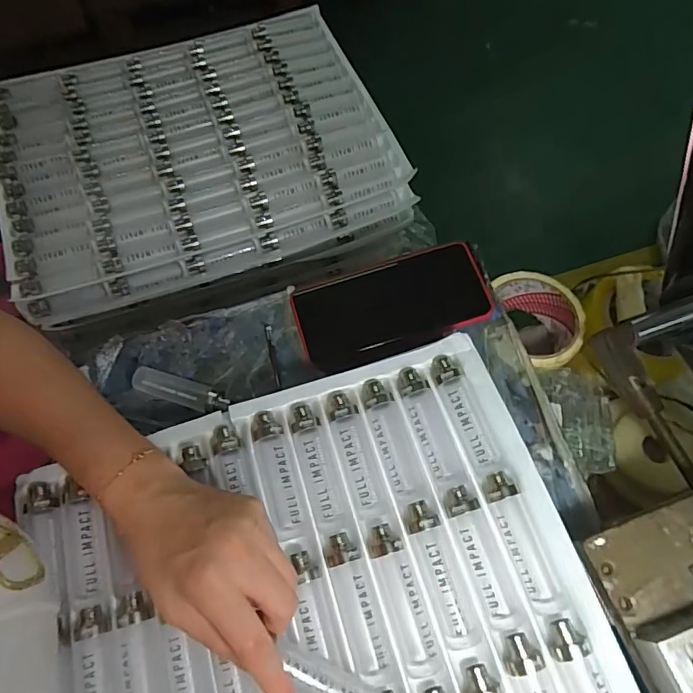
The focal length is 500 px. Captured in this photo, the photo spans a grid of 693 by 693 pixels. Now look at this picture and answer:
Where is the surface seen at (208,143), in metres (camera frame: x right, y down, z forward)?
(-0.168, -0.246, 0.603)

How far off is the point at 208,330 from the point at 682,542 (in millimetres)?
374

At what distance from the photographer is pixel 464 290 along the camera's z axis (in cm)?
50.6

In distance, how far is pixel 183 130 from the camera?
60.6cm

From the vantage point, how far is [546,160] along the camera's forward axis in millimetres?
1169

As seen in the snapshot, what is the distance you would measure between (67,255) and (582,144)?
42.47 inches

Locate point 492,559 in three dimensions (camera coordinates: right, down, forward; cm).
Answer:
(8.9, 12.9, 30.0)

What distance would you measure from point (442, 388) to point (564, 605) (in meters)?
0.15

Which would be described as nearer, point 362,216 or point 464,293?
point 464,293

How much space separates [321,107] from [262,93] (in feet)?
0.27

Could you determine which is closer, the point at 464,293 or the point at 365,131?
the point at 464,293

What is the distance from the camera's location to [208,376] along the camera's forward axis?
41.6 cm

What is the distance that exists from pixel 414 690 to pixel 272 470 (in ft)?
0.50

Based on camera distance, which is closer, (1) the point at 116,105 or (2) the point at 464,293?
(2) the point at 464,293

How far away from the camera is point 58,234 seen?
526 millimetres

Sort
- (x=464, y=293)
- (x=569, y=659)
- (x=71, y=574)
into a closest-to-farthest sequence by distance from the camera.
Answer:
(x=569, y=659) → (x=71, y=574) → (x=464, y=293)

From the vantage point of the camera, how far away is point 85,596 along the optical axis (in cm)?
30.5

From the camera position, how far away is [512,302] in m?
0.50

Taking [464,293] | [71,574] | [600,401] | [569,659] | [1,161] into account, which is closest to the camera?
[569,659]

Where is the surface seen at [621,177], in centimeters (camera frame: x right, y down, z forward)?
(60.8, -37.2, 112.4)

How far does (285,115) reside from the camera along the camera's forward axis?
62.0 cm

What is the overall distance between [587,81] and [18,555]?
1.19 meters

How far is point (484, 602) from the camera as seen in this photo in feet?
0.97
